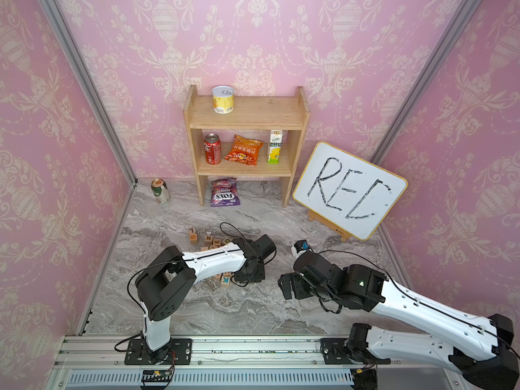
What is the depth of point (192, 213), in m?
1.104
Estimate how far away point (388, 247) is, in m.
1.020
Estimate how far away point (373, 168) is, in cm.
86.1
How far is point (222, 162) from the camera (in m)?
0.989
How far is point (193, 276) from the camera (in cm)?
47.7
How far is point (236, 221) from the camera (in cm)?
107.2
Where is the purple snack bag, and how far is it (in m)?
(224, 192), 1.127 m
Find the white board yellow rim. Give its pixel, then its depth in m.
(348, 195), 0.937 m
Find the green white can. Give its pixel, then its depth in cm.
(160, 189), 106.0 cm
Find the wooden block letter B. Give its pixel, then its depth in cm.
(191, 231), 100.3 cm
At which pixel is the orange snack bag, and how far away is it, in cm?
(245, 150), 98.6 cm
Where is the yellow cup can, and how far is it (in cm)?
(223, 96), 80.0 cm
